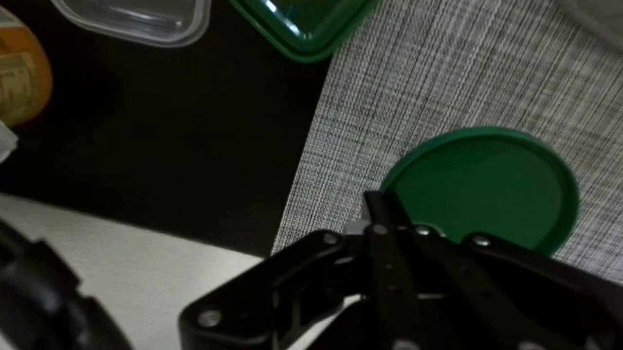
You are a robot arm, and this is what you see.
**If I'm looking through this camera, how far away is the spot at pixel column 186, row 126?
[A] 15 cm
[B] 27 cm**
B

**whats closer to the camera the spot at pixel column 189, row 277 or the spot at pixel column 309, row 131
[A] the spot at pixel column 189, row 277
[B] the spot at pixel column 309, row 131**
B

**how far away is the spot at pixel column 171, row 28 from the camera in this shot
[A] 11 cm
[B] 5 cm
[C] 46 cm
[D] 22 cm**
D

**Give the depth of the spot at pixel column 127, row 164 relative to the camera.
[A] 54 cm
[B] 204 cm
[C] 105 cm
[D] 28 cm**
D

